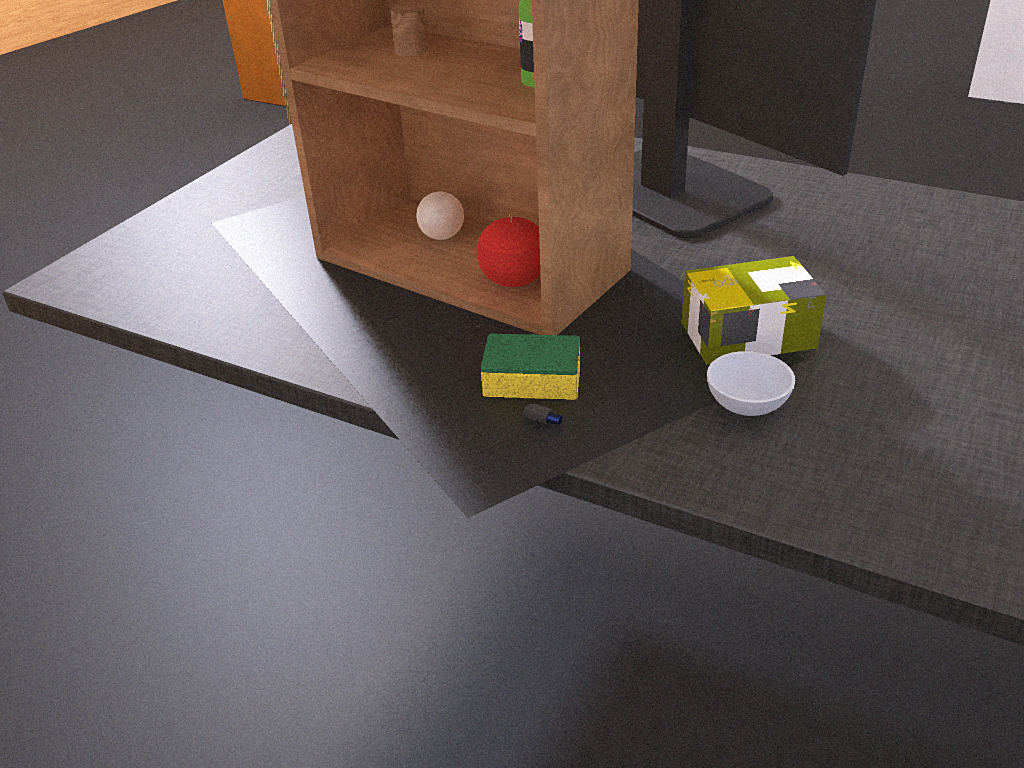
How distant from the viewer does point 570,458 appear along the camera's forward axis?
898 millimetres

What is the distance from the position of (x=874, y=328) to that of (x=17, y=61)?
12.406 feet

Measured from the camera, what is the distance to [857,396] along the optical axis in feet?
3.12

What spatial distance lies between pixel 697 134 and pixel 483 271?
208.1 cm

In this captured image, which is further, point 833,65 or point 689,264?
point 689,264

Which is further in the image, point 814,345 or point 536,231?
point 536,231

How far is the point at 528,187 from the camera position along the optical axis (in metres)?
1.18

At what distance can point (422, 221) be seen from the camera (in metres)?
1.18

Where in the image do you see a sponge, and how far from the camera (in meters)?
(531,366), 0.951 meters

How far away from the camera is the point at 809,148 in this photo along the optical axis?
110.1 cm

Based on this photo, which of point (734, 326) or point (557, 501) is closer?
point (734, 326)

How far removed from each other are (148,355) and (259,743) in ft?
1.99

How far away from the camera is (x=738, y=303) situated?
38.21 inches

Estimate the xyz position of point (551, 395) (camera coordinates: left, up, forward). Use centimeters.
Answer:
(-3.8, -1.1, 96.3)

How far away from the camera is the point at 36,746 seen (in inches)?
55.43

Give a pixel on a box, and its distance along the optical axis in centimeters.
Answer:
(752, 308), 97.0 centimeters

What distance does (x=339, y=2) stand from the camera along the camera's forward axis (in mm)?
1097

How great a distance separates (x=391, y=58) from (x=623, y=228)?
1.020ft

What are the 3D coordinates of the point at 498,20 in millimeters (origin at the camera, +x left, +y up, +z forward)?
(15, 393, 1083)
